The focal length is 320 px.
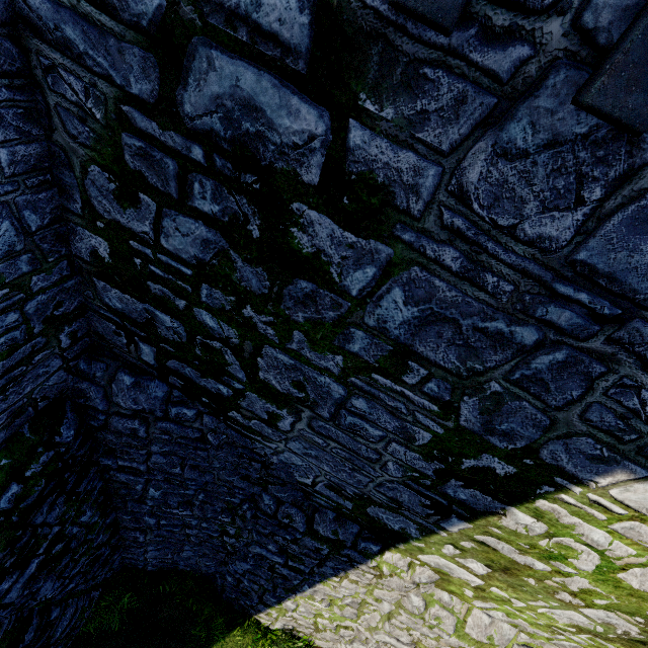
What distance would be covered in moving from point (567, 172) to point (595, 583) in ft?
17.7

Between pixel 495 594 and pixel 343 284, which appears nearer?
pixel 343 284

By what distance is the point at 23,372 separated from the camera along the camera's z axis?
4035 mm

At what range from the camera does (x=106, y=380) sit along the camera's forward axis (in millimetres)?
4945

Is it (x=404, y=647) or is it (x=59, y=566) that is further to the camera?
(x=404, y=647)

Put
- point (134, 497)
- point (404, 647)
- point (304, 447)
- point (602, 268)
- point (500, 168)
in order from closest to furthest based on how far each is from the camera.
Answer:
point (500, 168), point (602, 268), point (304, 447), point (134, 497), point (404, 647)

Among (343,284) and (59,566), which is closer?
(343,284)

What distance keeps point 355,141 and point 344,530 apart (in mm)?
6110

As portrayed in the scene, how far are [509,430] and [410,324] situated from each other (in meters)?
1.51

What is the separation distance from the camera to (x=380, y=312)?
2.80 metres

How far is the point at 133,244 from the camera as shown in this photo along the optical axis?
336 centimetres

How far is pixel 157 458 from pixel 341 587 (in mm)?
4784

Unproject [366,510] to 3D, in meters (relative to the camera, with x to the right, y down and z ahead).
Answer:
(0.69, 3.06, 5.31)

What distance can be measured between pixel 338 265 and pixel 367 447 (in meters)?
2.57

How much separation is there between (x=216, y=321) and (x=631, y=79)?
3.55m

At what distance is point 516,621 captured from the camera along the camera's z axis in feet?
19.5

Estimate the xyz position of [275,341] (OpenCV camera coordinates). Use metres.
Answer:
(-0.52, 0.19, 3.52)

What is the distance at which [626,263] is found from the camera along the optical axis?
6.43ft

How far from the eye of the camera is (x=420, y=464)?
13.0ft

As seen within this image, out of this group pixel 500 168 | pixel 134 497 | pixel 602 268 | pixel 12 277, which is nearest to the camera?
pixel 500 168

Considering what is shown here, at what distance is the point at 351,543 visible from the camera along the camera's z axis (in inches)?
233

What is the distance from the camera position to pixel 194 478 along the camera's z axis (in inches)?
238

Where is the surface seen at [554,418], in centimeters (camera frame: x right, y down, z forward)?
(203, 83, 285)
